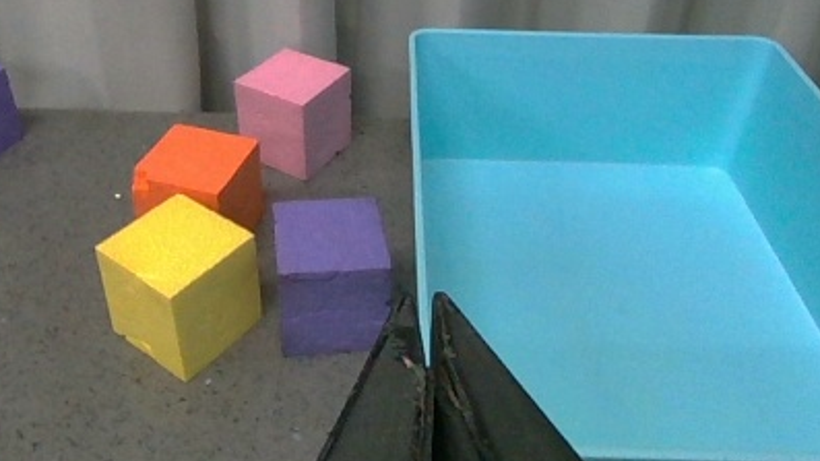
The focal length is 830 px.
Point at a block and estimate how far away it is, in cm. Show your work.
Location: (178, 269)
Edges: (133, 224), (234, 341)
Span in pixels = √((234 - 133)² + (341 - 224)²) = 155 px
Real span ≈ 8.3 cm
Distance from the camera = focal length × real span / span in pixels = 830 × 8.3 / 155 = 44.4 cm
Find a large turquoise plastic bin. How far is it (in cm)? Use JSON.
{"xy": [678, 244], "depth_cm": 51.3}
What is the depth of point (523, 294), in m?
0.477
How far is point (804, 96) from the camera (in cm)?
48.6
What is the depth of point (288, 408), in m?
0.411
